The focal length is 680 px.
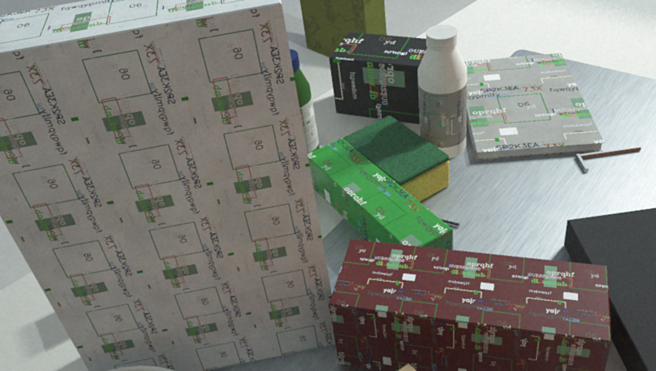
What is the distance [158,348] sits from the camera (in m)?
0.523

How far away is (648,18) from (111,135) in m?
0.776

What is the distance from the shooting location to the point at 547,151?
70.8 centimetres

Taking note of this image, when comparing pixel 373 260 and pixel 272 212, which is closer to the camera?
pixel 272 212

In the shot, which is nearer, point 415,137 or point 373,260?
point 373,260

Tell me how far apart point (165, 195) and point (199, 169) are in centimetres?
3.0

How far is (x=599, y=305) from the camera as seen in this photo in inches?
18.27

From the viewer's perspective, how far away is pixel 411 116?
0.775 m

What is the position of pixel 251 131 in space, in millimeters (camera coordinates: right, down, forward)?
(-46, -33, 414)

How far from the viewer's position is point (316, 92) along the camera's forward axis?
2168mm

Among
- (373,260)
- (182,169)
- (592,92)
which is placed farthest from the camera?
(592,92)

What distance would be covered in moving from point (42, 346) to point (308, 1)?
6.009ft

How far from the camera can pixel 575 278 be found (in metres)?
0.485

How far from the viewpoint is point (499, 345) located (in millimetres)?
473

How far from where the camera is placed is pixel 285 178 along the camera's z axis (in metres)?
0.441

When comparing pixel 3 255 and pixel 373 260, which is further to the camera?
pixel 3 255

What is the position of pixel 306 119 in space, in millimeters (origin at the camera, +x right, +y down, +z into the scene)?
(-22, -70, 715)

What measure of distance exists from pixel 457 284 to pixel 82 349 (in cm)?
28.4

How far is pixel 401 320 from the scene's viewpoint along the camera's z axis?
48.3 cm

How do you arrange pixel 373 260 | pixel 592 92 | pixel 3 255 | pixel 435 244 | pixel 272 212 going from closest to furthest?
pixel 272 212 → pixel 373 260 → pixel 435 244 → pixel 592 92 → pixel 3 255

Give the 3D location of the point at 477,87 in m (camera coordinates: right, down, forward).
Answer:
(0.177, -0.116, 0.804)

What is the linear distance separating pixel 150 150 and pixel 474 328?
24.7 centimetres

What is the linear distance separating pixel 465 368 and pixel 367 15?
5.636 feet
